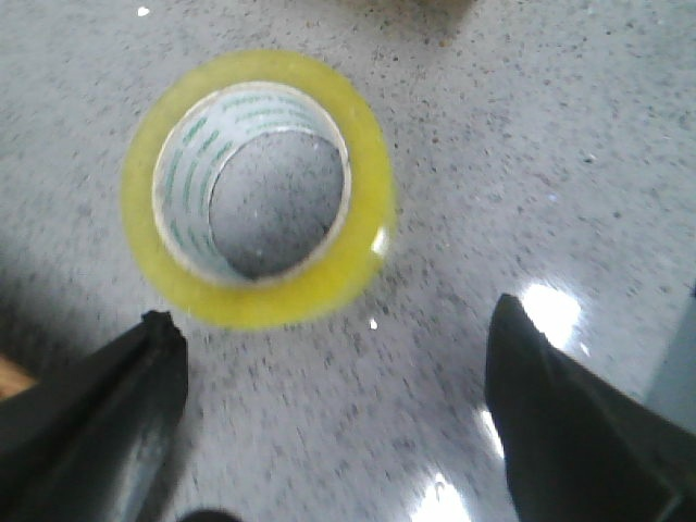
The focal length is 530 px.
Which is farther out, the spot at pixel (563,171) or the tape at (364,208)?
Looks like the spot at pixel (563,171).
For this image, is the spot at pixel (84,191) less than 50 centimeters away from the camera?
Yes.
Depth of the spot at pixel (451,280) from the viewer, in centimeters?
23.8 centimeters, roughly.
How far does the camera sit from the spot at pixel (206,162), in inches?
It's about 9.9 inches away.
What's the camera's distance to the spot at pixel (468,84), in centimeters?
Roughly 25.2 centimeters.
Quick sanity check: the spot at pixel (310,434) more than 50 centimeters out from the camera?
No.
